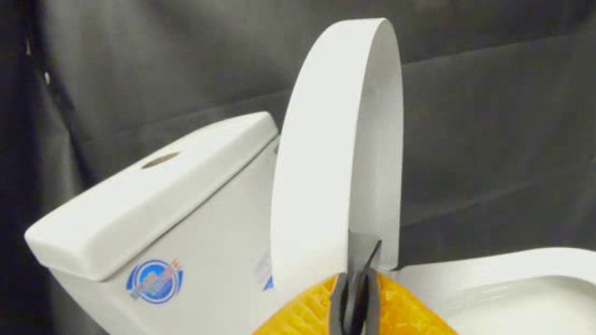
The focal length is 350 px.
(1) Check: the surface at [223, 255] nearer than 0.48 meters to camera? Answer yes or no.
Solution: Yes.
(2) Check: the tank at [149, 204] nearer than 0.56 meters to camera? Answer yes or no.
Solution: Yes.
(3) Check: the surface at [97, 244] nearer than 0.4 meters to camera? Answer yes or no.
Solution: Yes.
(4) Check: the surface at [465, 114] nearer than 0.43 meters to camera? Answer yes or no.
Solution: No.
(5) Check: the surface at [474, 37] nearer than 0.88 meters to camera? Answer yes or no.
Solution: Yes.
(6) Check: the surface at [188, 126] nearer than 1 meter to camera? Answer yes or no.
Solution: Yes.
